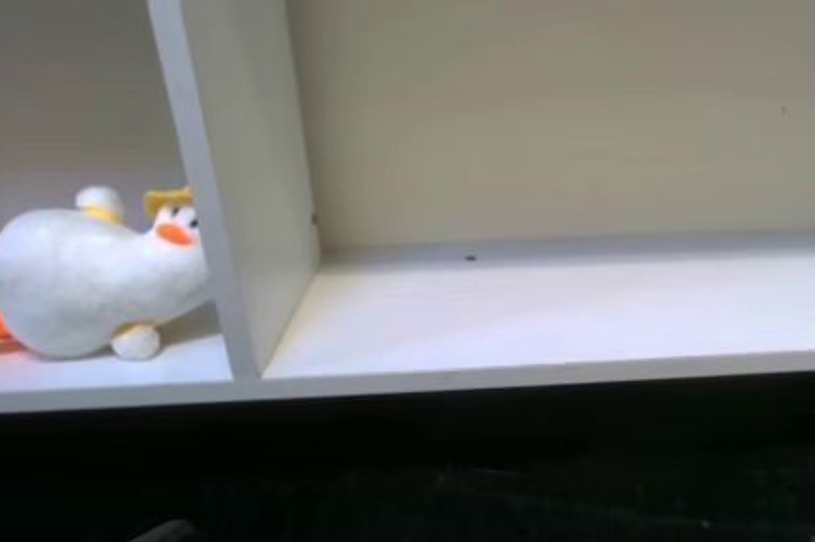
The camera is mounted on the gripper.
**remaining gripper advance to the divider at x=224, y=36? Give it in cm. A rough figure will do.**
24 cm.

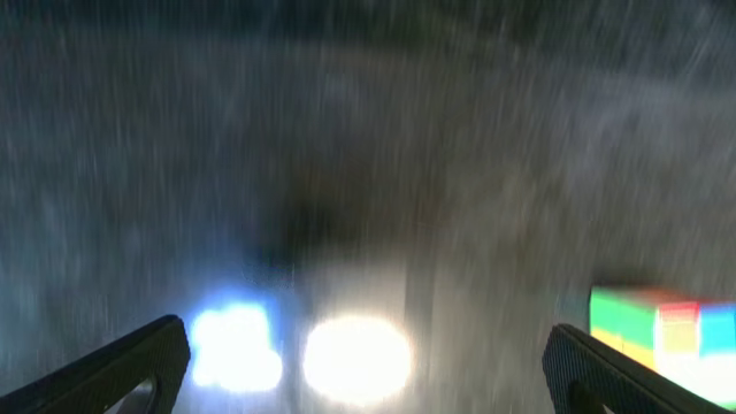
**remaining gripper advance to the colour cube? Give it in cm. A rough figure will do.**
8 cm.

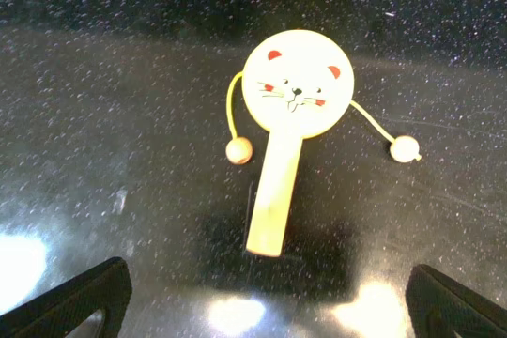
**remaining gripper advance to the cat-face rattle drum? Give it in cm. A rough figure will do.**
6 cm.

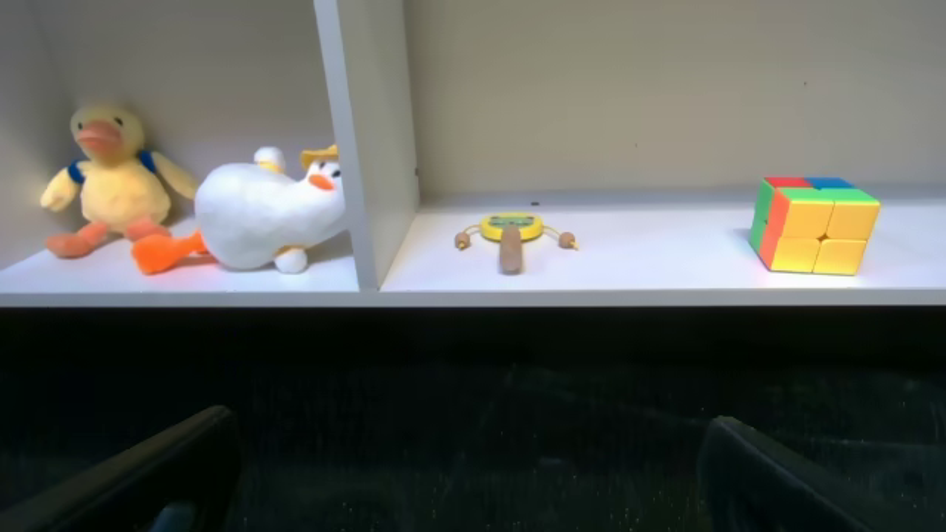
**remaining gripper advance to the colour cube? Give it in cm. A rough figure will do.**
21 cm.

